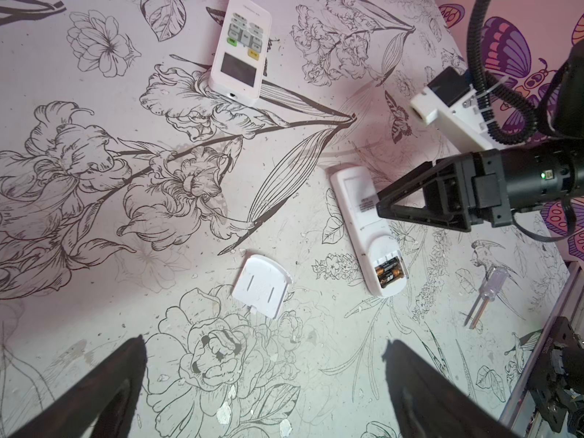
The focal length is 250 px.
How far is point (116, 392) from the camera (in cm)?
7.6
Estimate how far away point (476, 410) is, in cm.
6.2
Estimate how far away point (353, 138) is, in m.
0.342
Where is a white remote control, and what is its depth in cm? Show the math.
Position in the image: (242, 47)
Opposite edges: (217, 47), (265, 56)
Span in pixels = √((265 − 217)² + (56 − 47)²) = 49 px
True span ≈ 5.6 cm
Depth = focal length × true span / span in pixels = 250 × 5.6 / 49 = 28.6 cm
